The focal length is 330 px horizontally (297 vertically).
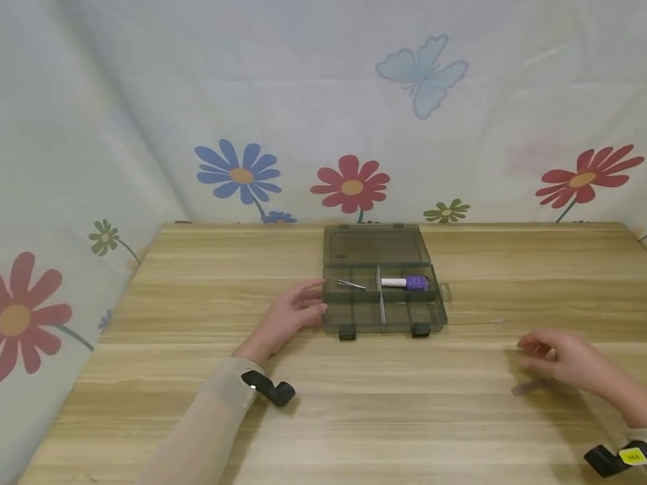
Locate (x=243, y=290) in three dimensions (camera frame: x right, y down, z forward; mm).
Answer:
(-144, 95, 605)

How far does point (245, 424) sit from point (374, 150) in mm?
503

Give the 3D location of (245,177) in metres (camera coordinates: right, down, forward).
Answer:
(-0.146, -0.134, 0.629)

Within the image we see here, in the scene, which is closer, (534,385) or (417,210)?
(534,385)

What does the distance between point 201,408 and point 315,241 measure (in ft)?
1.301

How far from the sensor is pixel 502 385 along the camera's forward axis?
0.466 metres

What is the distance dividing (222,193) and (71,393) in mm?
423

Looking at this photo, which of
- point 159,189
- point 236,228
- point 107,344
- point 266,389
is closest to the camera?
point 266,389

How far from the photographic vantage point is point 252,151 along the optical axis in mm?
575

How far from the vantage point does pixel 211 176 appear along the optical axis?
2.073 ft

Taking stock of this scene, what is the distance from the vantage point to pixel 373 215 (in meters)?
0.710

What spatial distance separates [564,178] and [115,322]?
84.6cm

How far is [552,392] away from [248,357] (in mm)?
429

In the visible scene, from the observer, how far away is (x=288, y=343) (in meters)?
0.525

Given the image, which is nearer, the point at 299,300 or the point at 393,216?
the point at 299,300

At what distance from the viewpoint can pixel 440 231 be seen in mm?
694

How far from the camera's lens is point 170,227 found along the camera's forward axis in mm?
764

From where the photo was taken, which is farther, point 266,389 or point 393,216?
point 393,216

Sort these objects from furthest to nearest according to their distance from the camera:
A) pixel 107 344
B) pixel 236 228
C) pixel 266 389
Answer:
pixel 236 228
pixel 107 344
pixel 266 389

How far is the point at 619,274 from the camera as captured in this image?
0.595m

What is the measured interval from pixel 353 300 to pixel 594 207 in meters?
0.551

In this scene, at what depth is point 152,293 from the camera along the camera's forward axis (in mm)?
613

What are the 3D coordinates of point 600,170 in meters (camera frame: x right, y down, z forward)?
(0.498, -0.143, 0.570)
